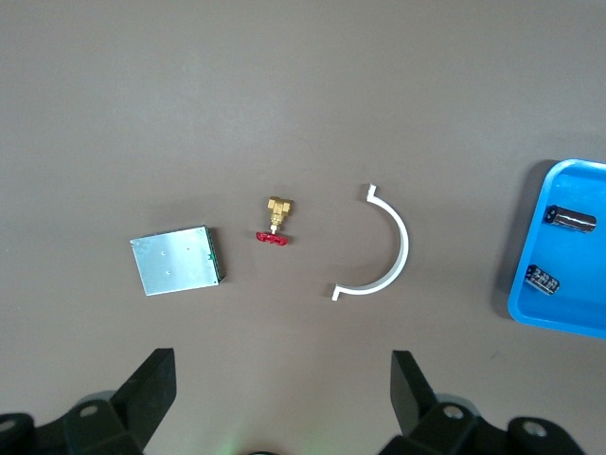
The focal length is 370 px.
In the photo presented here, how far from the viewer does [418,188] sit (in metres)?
0.582

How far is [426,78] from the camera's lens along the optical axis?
0.548m

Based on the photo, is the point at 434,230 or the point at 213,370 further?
the point at 213,370

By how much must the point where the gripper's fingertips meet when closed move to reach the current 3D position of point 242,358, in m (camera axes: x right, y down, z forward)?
(-0.104, 0.168, 0.500)

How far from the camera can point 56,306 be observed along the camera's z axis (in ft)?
2.196

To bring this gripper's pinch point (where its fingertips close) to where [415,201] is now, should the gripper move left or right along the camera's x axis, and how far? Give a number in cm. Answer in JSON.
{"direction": "right", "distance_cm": 18.5}

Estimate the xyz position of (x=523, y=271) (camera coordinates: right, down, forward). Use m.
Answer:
(0.336, 0.062, 0.564)

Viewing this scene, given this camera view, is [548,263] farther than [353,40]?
Yes

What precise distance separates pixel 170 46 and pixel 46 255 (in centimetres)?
42.4

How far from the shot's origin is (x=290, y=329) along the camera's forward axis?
0.646 meters

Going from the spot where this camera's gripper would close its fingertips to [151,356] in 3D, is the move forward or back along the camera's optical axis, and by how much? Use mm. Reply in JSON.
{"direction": "back", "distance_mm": 20}

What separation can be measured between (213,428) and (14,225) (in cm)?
51.9

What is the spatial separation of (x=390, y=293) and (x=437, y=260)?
95 millimetres

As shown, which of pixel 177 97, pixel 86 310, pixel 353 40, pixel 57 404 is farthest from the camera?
pixel 57 404

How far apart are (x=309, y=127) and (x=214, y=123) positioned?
0.152m

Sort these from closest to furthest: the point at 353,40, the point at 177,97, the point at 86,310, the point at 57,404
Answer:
the point at 353,40
the point at 177,97
the point at 86,310
the point at 57,404

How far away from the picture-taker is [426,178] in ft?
1.896

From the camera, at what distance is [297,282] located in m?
0.628

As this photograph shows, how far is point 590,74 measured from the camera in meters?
0.531

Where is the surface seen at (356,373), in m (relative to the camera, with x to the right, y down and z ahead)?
(0.090, 0.254, 0.654)

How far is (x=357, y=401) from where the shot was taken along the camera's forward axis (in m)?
0.665

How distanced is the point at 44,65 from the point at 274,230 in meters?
0.455

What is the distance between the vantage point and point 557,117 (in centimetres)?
54.6

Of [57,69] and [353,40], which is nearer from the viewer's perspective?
[353,40]

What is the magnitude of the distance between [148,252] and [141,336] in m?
0.178

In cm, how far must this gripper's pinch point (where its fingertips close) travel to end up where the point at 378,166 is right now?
46.4

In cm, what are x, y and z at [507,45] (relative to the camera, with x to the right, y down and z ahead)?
(29.5, -27.2, 53.1)
